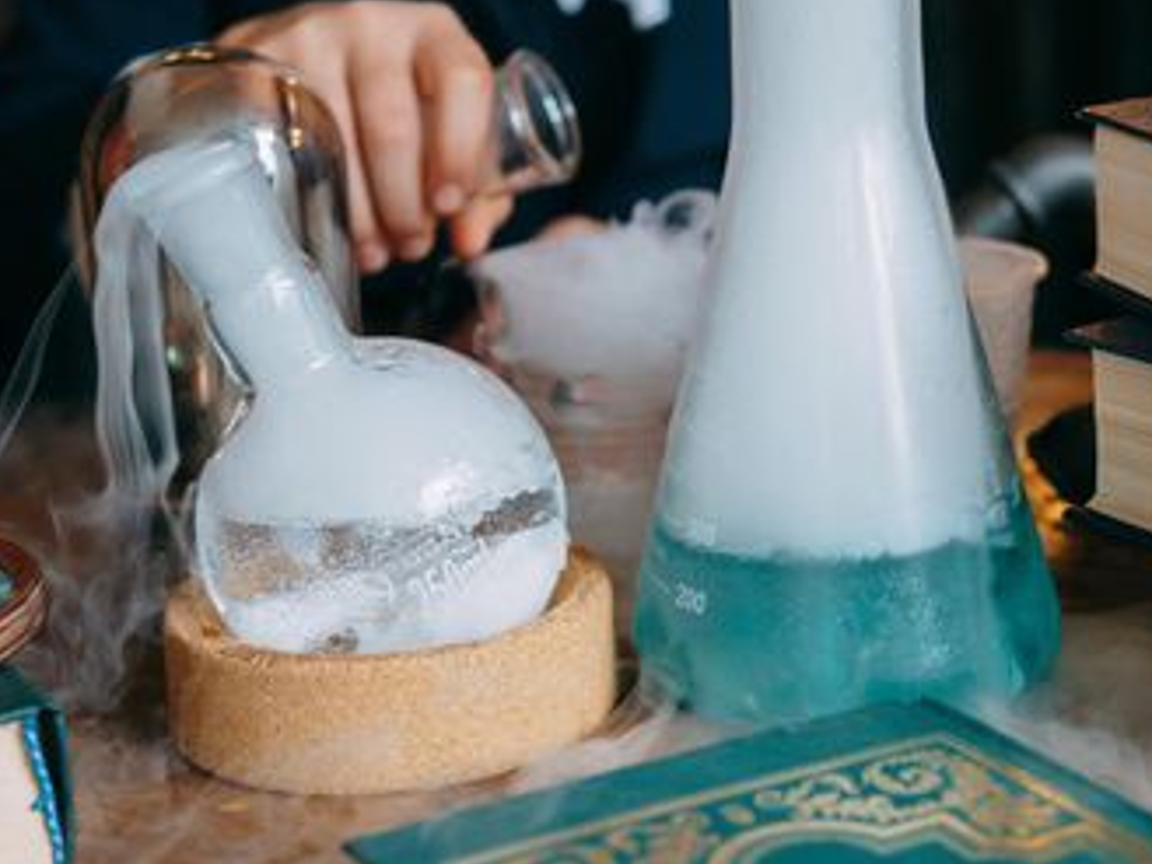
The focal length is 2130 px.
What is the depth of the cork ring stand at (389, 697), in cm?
52.4
